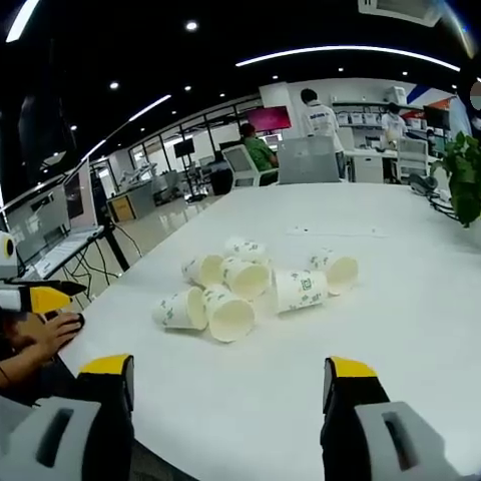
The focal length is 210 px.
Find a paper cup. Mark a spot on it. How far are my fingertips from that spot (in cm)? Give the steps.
Where the fingertips would meet: pixel (245, 343), depth ≈ 12.8 cm
Paper cup: pixel (229, 313), depth ≈ 29.7 cm
Forward = object depth - fingertip depth = 29.7 - 12.8 = 16.9 cm
Right of the fingertips ≈ -0.8 cm
Down from the fingertips ≈ 2.5 cm
Straight-line distance = √(forward² + right² + down²) = √(16.9² + (-0.8)² + 2.5²) = 17.1 cm
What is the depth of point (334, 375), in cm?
7.4
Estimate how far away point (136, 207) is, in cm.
450.9
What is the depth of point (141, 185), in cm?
453.7
